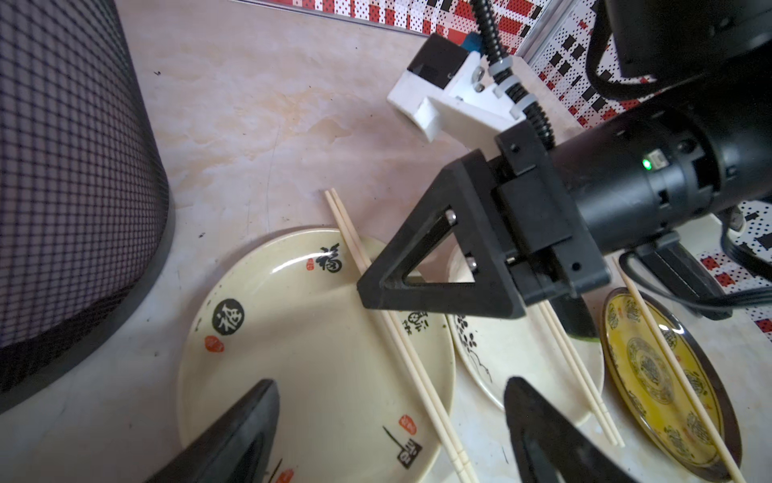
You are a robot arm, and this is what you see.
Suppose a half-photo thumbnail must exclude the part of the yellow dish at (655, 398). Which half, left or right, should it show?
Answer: left
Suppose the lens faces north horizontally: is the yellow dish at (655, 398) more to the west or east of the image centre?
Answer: east
